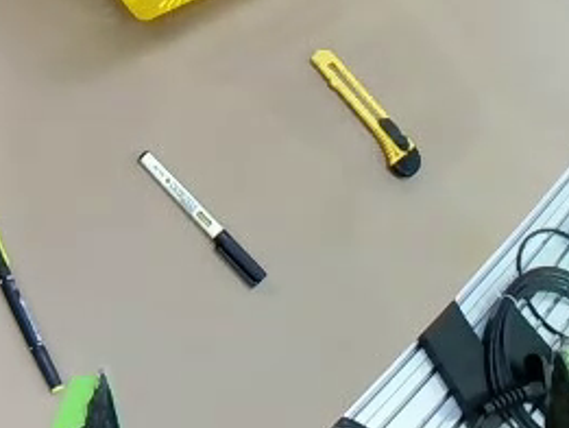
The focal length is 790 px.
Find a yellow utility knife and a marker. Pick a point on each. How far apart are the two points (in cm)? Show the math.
Yellow utility knife: pixel (404, 160), depth ≈ 71.4 cm
Marker: pixel (225, 245), depth ≈ 60.9 cm
Difference across the image ≈ 16.7 cm
Depth difference = 71.4 − 60.9 = 10.5 cm
Straight-line distance = √(difference across the image² + depth difference²) = √(16.7² + 10.5²) = 19.7 cm
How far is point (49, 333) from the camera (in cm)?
53.0
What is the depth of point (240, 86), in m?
0.697
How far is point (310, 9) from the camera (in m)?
0.774
